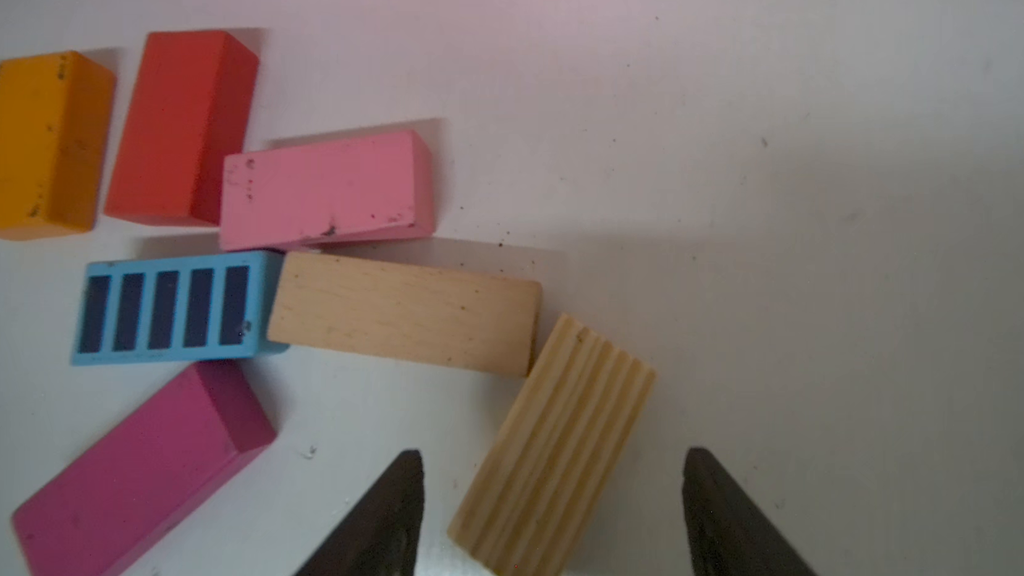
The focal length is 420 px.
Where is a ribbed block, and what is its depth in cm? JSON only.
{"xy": [578, 390], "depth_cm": 11.1}
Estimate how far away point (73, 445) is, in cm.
13.2
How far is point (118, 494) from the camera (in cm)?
11.6
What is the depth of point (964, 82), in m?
0.139
